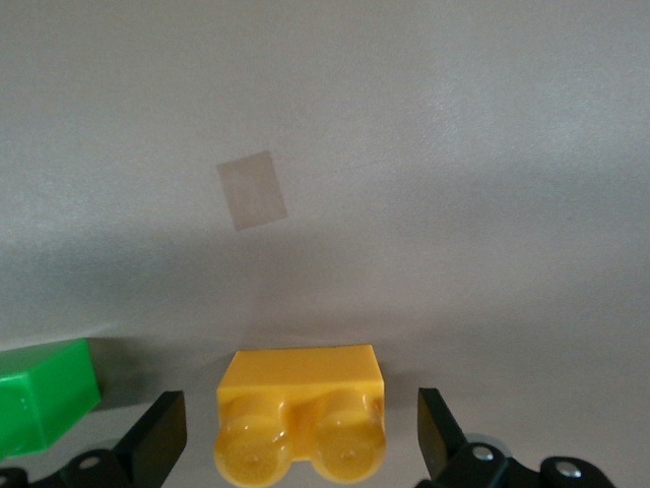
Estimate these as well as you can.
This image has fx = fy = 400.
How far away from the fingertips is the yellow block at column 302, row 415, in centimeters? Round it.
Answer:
~2cm.
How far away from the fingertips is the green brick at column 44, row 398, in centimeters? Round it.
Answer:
~10cm.
